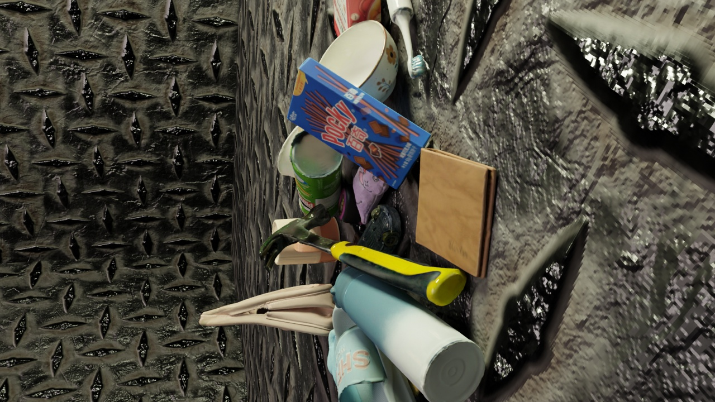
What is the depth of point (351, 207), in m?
0.715
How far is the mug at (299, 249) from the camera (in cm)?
88.5
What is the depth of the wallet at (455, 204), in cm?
48.4
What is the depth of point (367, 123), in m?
0.555
